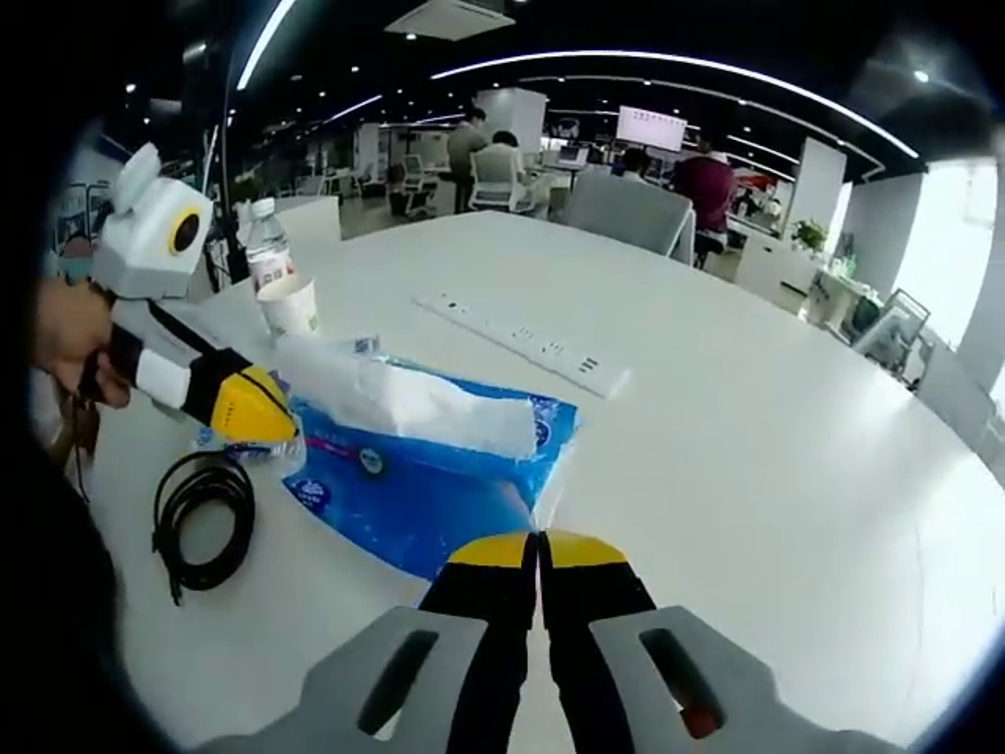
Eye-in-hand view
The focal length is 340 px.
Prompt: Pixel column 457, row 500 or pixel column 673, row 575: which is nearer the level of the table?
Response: pixel column 673, row 575

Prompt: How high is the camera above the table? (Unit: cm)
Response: 19.7

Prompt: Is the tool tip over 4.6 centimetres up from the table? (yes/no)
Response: yes

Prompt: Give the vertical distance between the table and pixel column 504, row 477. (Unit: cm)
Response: 9.3

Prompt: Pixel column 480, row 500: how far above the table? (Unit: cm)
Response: 8.2

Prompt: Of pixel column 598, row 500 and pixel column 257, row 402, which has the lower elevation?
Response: pixel column 598, row 500

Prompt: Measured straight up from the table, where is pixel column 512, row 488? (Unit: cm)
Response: 8.9

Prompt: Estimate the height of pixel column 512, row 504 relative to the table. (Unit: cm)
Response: 8.3

